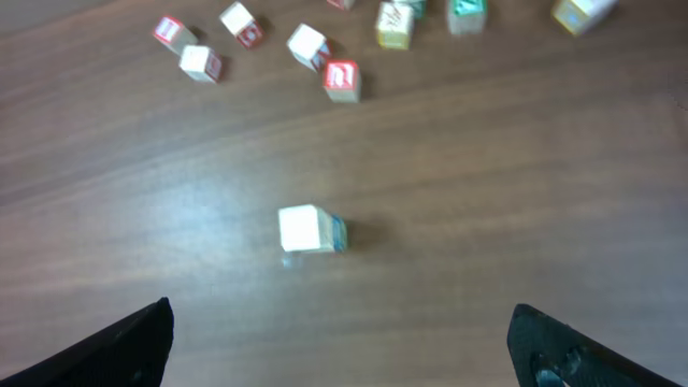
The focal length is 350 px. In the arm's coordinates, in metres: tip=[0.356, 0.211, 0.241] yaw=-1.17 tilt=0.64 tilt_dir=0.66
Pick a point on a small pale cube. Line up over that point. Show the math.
Small pale cube: at (312, 229)
Spot straight below the gripper: (391, 276)
Gap right in the picture: about -0.055 m
Gap up in the picture: about 0.039 m
Picture right, in the arm's axes = (cos(yaw), sin(yaw)) = (cos(-1.17), sin(-1.17)) = (0.390, -0.921)
Picture up, in the arm's axes = (-sin(yaw), cos(yaw)) = (0.921, 0.390)
Move = gap right * picture right + gap up * picture up = -0.055 * (0.390, -0.921) + 0.039 * (0.921, 0.390) = (0.014, 0.066) m
Target = tip + move = (0.356, 0.211) + (0.014, 0.066) = (0.370, 0.277) m
Length of the move = sqrt(0.014^2 + 0.066^2) = 0.067 m
Lined up before the move (within 0.02 m)? 0.067 >= 0.02, so no
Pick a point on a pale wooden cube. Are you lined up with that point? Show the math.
Pale wooden cube: at (395, 17)
Spot straight below the gripper: (391, 276)
Gap right in the picture: about 0.011 m
Gap up in the picture: about 0.257 m
Picture right, in the arm's axes = (cos(yaw), sin(yaw)) = (cos(-1.17), sin(-1.17)) = (0.390, -0.921)
Picture up, in the arm's axes = (-sin(yaw), cos(yaw)) = (0.921, 0.390)
Move = gap right * picture right + gap up * picture up = 0.011 * (0.390, -0.921) + 0.257 * (0.921, 0.390) = (0.241, 0.090) m
Target = tip + move = (0.356, 0.211) + (0.241, 0.090) = (0.597, 0.301) m
Length of the move = sqrt(0.241^2 + 0.090^2) = 0.257 m
Lined up (within 0.02 m)? 0.257 >= 0.02, so no
